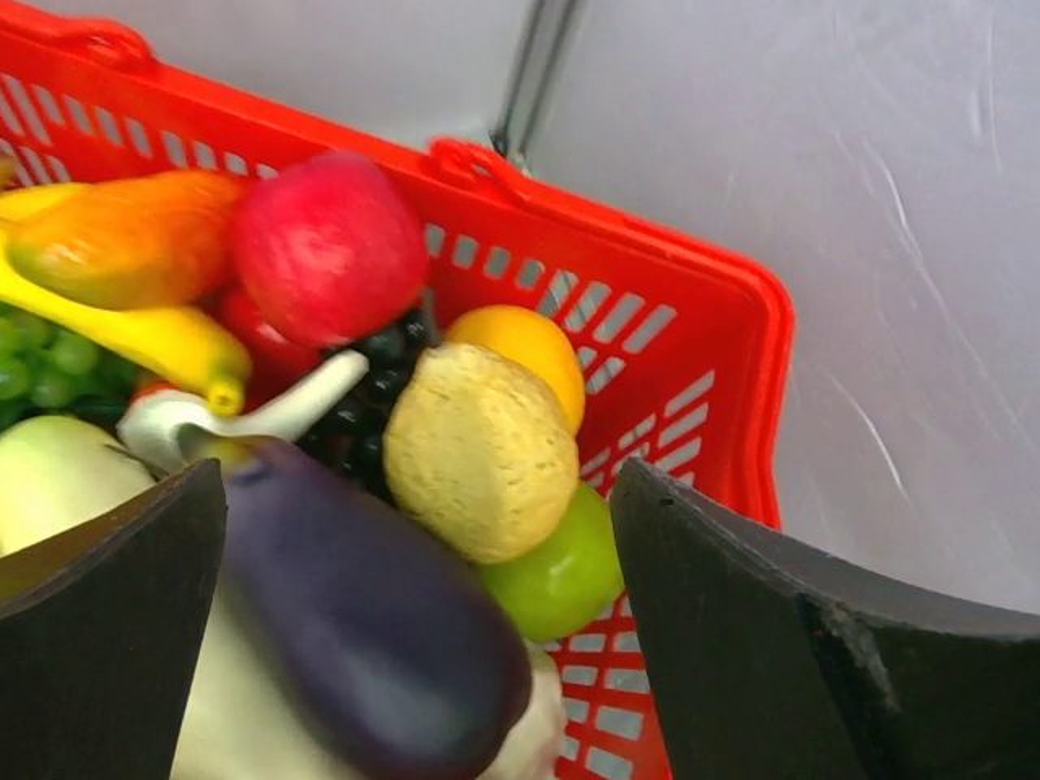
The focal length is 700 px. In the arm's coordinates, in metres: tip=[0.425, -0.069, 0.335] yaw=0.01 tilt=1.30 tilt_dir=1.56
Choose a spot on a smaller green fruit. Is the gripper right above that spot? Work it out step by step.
Smaller green fruit: at (556, 585)
Where the gripper would land: (397, 546)
Gap right in the picture ≈ 0.066 m
Gap up in the picture ≈ -0.004 m
Picture right, in the arm's axes = (cos(yaw), sin(yaw)) = (cos(0.01), sin(0.01)) = (1.000, 0.010)
Picture up, in the arm's axes = (-sin(yaw), cos(yaw)) = (-0.010, 1.000)
Move = gap right × picture right + gap up × picture up = 0.066 × (1.000, 0.010) + (-0.004) × (-0.010, 1.000) = (0.066, -0.003) m
New position = tip + move = (0.425, -0.069) + (0.066, -0.003) = (0.491, -0.072) m
Distance to move = √(0.066² + (-0.003)²) = 0.066 m
Lined up (within 0.02 m)? 0.066 ≥ 0.02, so no
